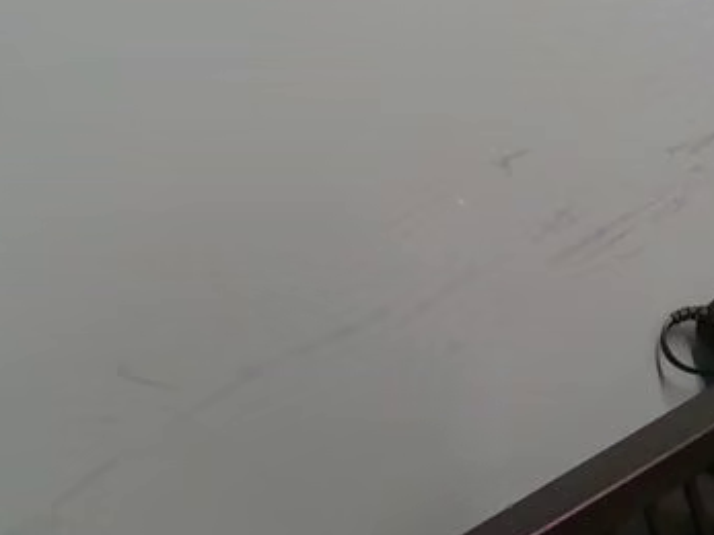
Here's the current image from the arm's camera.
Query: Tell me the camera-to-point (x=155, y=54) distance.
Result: ~36.6 cm
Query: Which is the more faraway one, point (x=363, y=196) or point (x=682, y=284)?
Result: point (x=682, y=284)
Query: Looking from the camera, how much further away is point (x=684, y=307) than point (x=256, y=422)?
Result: ~7.9 cm
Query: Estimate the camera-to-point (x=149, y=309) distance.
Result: ~37.9 cm
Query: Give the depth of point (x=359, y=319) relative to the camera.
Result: ~40.9 cm
